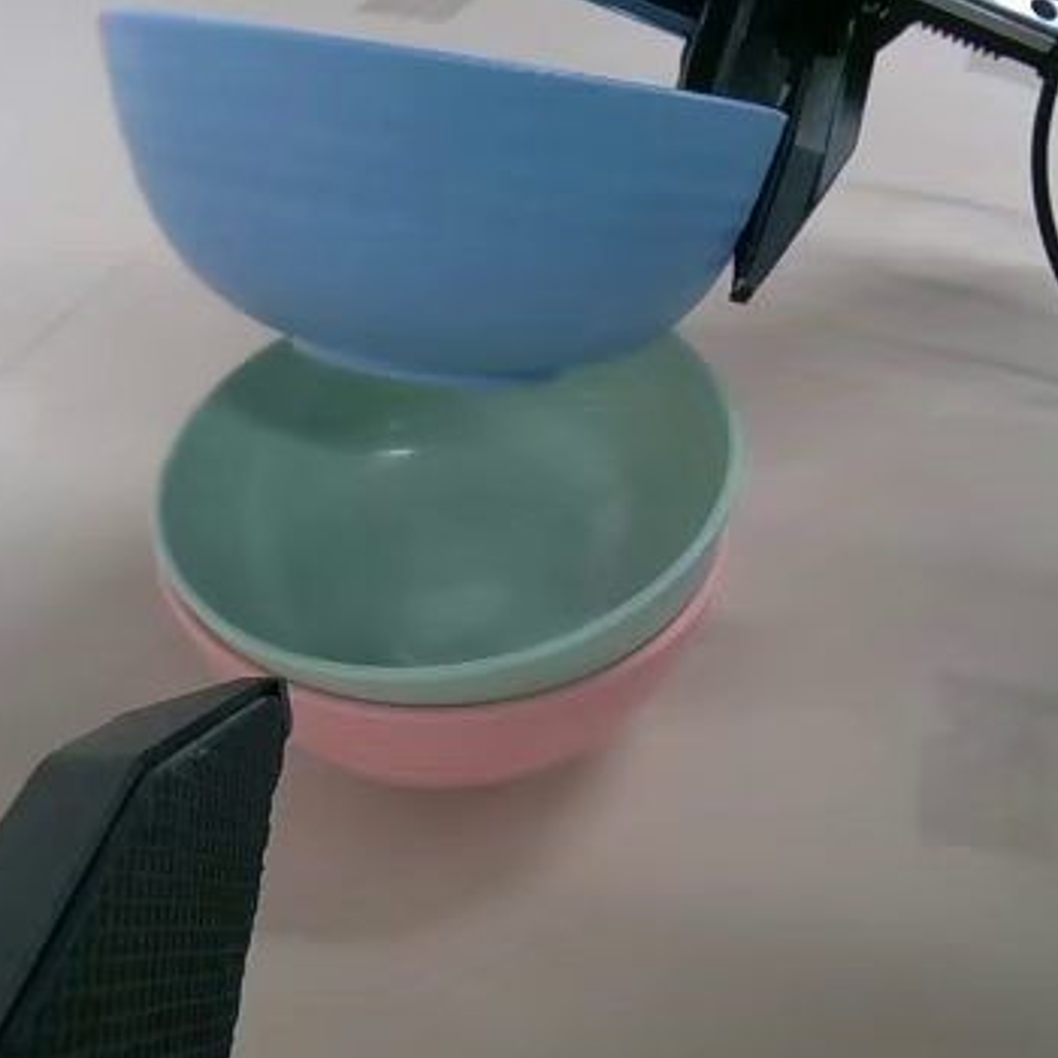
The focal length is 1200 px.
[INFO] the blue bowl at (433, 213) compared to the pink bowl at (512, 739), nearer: the blue bowl
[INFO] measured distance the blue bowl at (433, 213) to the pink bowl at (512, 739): 10 cm
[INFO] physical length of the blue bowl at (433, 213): 11 cm
